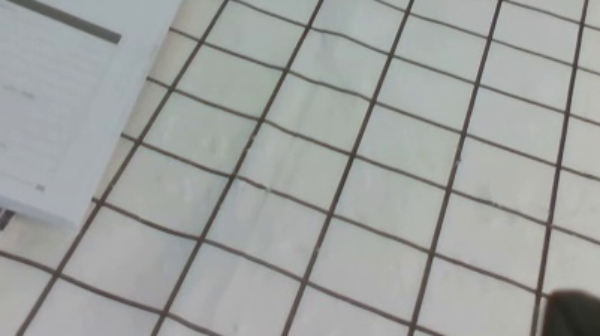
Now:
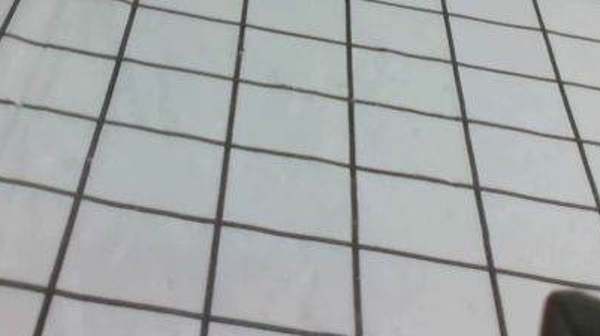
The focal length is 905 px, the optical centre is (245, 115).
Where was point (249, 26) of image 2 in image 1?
[469, 135]
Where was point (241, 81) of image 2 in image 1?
[453, 191]
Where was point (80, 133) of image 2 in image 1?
[312, 223]
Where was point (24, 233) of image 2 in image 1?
[261, 307]
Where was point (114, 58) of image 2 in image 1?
[348, 154]
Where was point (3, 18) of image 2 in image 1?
[265, 104]
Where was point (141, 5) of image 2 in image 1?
[378, 103]
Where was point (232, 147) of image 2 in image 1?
[435, 255]
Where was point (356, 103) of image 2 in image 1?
[554, 229]
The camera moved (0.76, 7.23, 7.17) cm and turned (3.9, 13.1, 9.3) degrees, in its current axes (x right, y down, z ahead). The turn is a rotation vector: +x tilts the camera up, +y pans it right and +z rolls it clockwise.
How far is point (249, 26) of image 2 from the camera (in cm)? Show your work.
In image 1: (469, 135)
Lens distortion: small
Without the rotation = (469, 135) rotated by (-3.9, -13.1, -9.3) degrees = (264, 176)
Shift in y = 176 - 26 = 150 px
Pixels from centre = 176 - 115 = 61 px
Depth = (focal length * move down - pixels from centre * move ahead) / shift = (905 * 7.23 - 61 * 7.17) / 150 = (6543.15 - 437.37) / 150 = 6105.78 / 150 = 40.7 cm
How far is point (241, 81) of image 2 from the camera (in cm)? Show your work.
In image 1: (453, 191)
Lens distortion: small
Without the rotation = (453, 191) rotated by (-3.9, -13.1, -9.3) degrees = (258, 233)
Shift in y = 233 - 81 = 152 px
Pixels from centre = 233 - 115 = 118 px
Depth = (focal length * move down - pixels from centre * move ahead) / shift = (905 * 7.23 - 118 * 7.17) / 152 = (6543.15 - 846.06) / 152 = 5697.09 / 152 = 37.5 cm
